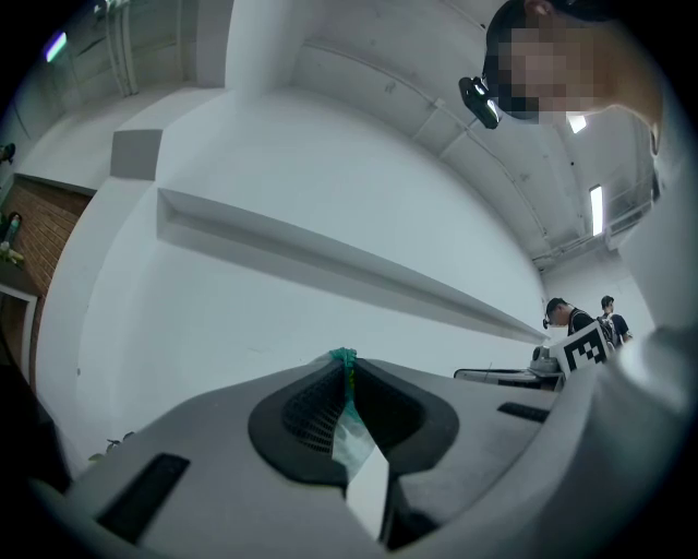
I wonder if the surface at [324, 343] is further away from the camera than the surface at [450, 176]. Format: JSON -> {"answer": false}
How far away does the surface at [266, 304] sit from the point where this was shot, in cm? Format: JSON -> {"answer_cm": 58.2}
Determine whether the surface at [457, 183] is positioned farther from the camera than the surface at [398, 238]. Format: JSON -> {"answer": true}
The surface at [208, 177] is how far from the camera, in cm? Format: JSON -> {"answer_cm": 46.8}
